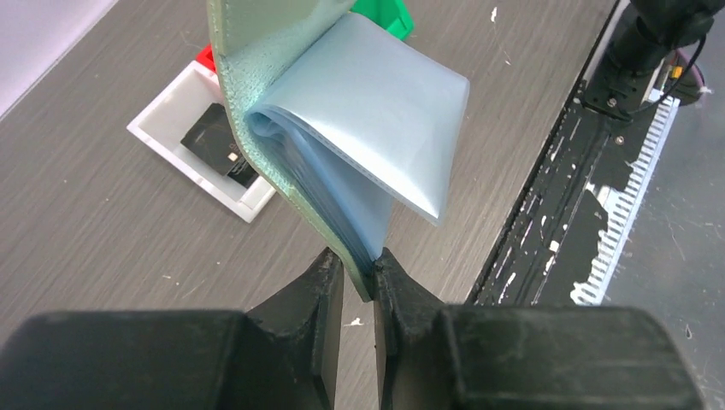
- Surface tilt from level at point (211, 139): 2 degrees
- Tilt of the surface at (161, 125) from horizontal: 76 degrees
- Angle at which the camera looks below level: 72 degrees
